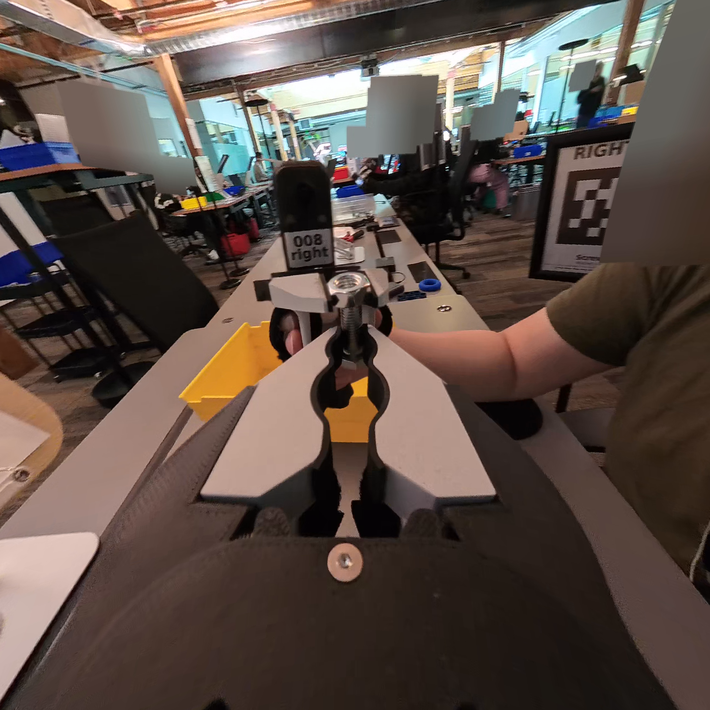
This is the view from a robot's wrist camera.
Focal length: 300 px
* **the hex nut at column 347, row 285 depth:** 123 mm
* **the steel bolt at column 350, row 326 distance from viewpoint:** 129 mm
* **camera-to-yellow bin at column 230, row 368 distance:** 506 mm
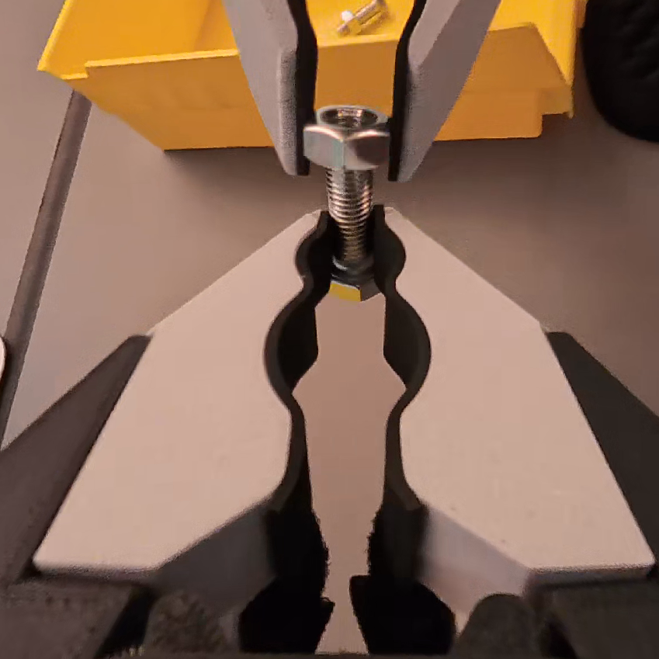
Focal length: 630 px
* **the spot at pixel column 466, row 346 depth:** 93 mm
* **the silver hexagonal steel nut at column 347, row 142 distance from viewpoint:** 116 mm
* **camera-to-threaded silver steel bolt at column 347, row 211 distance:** 130 mm
